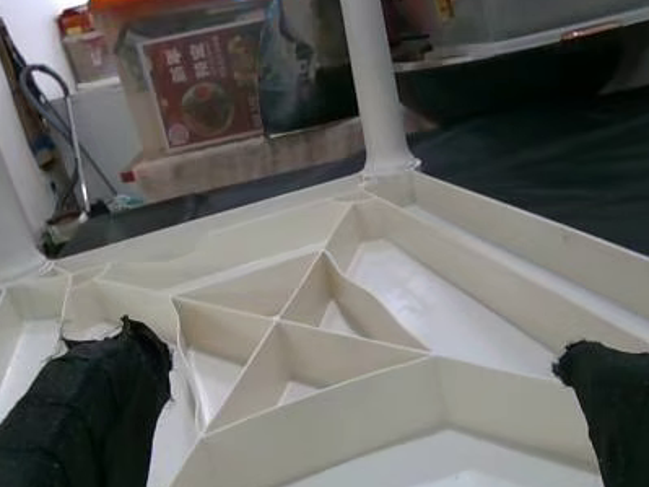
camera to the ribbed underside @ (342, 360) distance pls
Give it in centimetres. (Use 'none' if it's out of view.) 30.1cm
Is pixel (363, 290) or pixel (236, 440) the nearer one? Pixel (236, 440)
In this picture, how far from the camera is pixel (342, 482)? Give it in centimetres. 24.4cm
